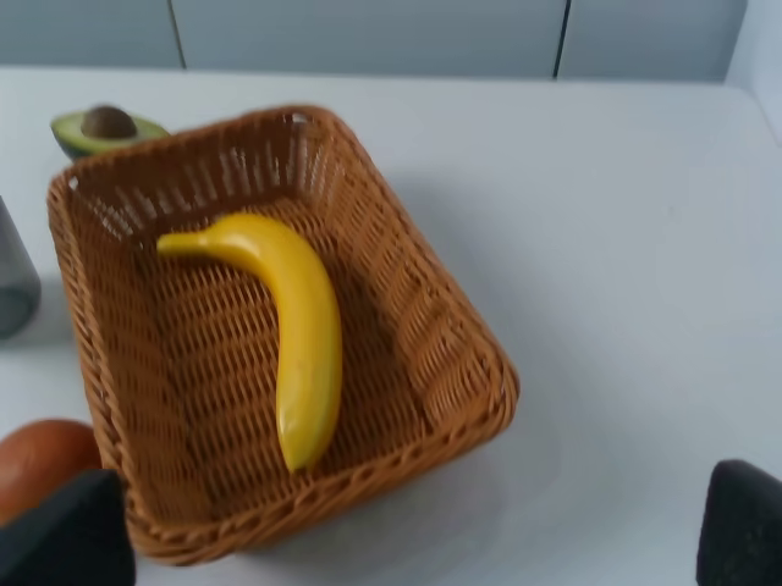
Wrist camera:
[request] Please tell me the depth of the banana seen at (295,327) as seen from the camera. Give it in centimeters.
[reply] 41.6 cm
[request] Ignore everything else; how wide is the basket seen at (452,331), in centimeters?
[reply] 20.2 cm
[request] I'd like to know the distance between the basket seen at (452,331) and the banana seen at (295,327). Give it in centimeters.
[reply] 8.9 cm
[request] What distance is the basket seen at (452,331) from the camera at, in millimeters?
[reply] 407 mm
